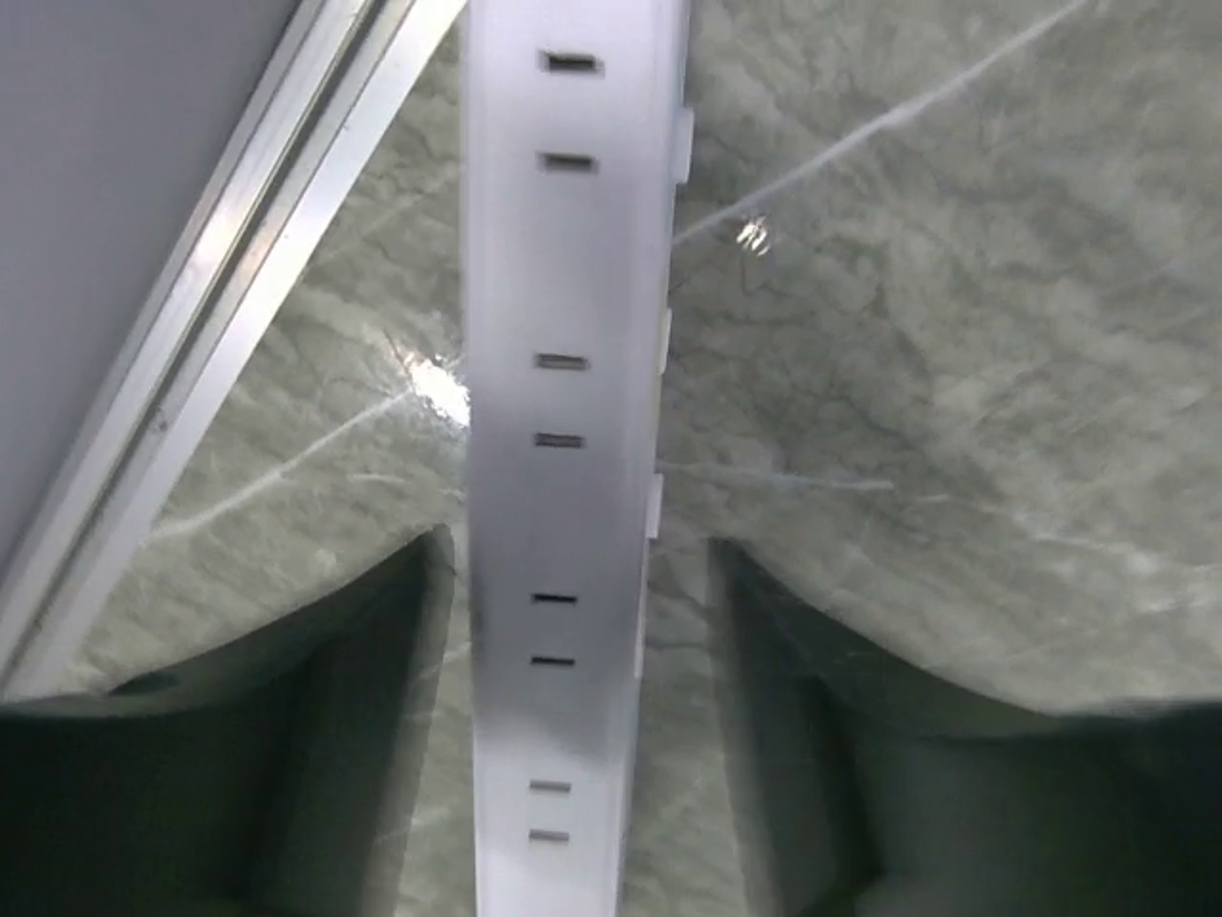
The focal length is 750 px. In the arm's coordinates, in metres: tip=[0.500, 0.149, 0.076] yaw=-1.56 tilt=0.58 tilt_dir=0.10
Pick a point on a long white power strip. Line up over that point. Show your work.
Long white power strip: pixel (564, 478)
Where the gripper would land: (578, 552)
Offset right in the picture ≈ -0.001 m
Offset up in the picture ≈ 0.022 m
Picture right, in the arm's axes = (cos(yaw), sin(yaw)) = (cos(-1.56), sin(-1.56)) = (0.011, -1.000)
Picture up, in the arm's axes = (-sin(yaw), cos(yaw)) = (1.000, 0.011)
Move = offset right × picture right + offset up × picture up = -0.001 × (0.011, -1.000) + 0.022 × (1.000, 0.011) = (0.022, 0.001) m
New position = tip + move = (0.500, 0.149) + (0.022, 0.001) = (0.522, 0.150) m
Length of the move = √(0.022² + 0.001²) = 0.022 m
Lined up before moving (within 0.02 m)? 0.022 ≥ 0.02, so no
